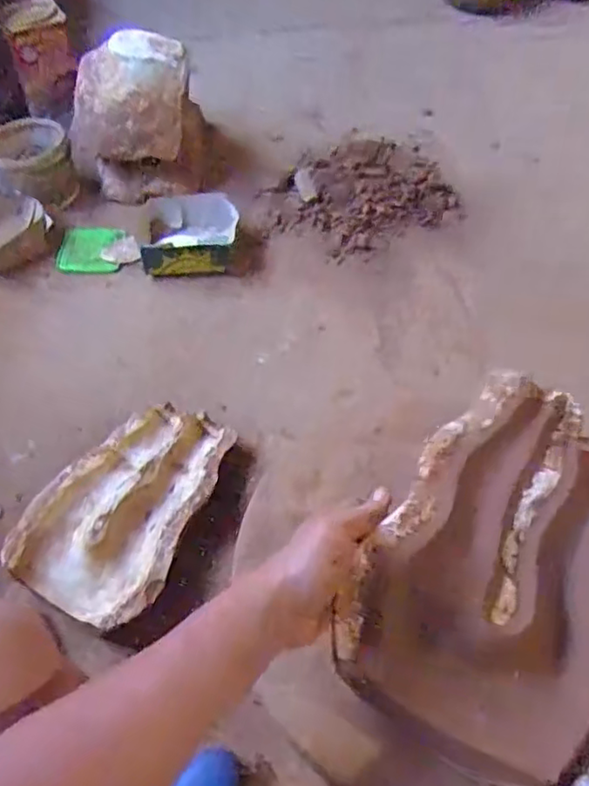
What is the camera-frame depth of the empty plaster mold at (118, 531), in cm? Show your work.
Opposite edges: (201, 414), (68, 615)
Real size across the view ~ 35.3 cm
Size in pixels = sqrt((201 - 68)**2 + (615 - 414)**2) = 241 px
Focal length ~ 620 px
Distance = focal length * real size / size in pixels = 620 * 35.3 / 241 = 90.8 cm
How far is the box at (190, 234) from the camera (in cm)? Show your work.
Opposite edges: (144, 222), (239, 222)
Real size across the view ~ 19.2 cm
Size in pixels = 239 - 144 = 95 px
Distance = focal length * real size / size in pixels = 620 * 19.2 / 95 = 125.3 cm
